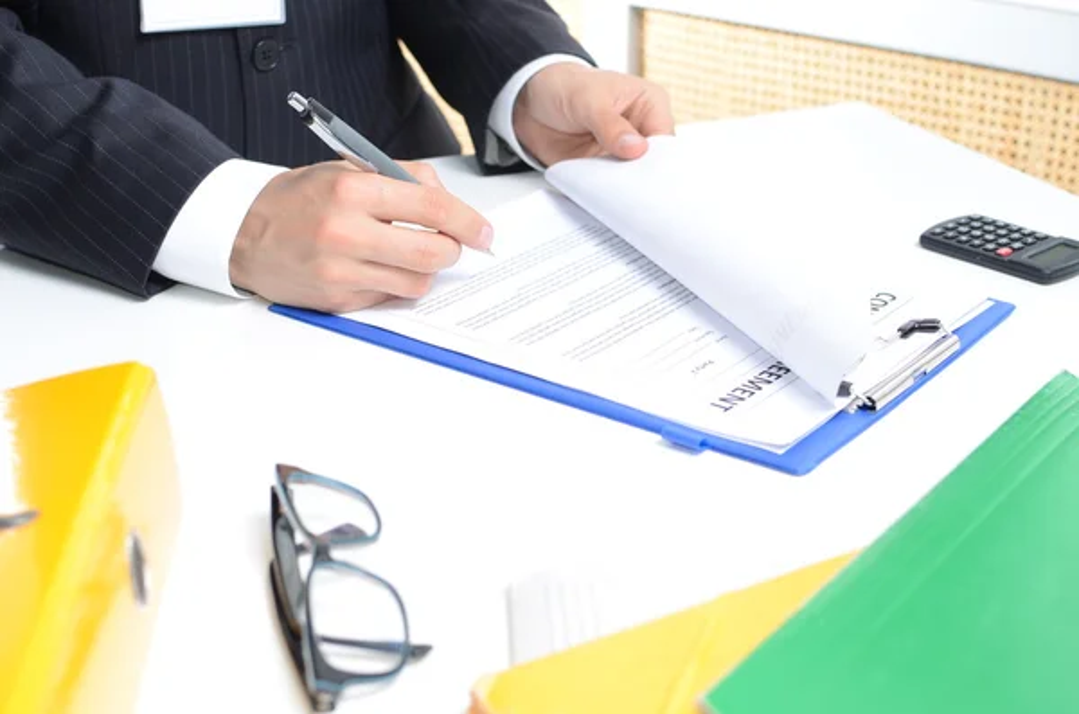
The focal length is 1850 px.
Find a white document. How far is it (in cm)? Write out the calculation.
Location: (628, 326)
Edge pixels: (347, 315), (909, 348)
Size in the image = sqrt((909 - 347)**2 + (348 - 315)**2) = 563 px
True size ~ 24.9 cm
Depth = focal length * true size / size in the image = 1850 * 24.9 / 563 = 81.8 cm
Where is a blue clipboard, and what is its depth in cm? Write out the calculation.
Location: (642, 419)
Edge pixels: (270, 306), (988, 333)
Size in the image = sqrt((988 - 270)**2 + (333 - 306)**2) = 719 px
True size ~ 29.0 cm
Depth = focal length * true size / size in the image = 1850 * 29.0 / 719 = 74.6 cm
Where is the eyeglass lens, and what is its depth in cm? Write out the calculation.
Location: (356, 621)
Edge pixels: (321, 563), (387, 671)
Size in the image = sqrt((387 - 321)**2 + (671 - 563)**2) = 127 px
True size ~ 4.3 cm
Depth = focal length * true size / size in the image = 1850 * 4.3 / 127 = 62.6 cm
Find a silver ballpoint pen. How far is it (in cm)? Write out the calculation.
Location: (346, 139)
Edge pixels: (288, 98), (418, 182)
Size in the image = sqrt((418 - 288)**2 + (182 - 98)**2) = 155 px
True size ~ 7.1 cm
Depth = focal length * true size / size in the image = 1850 * 7.1 / 155 = 84.7 cm
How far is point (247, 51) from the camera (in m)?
1.063
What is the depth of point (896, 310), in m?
0.825
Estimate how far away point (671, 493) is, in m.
0.713
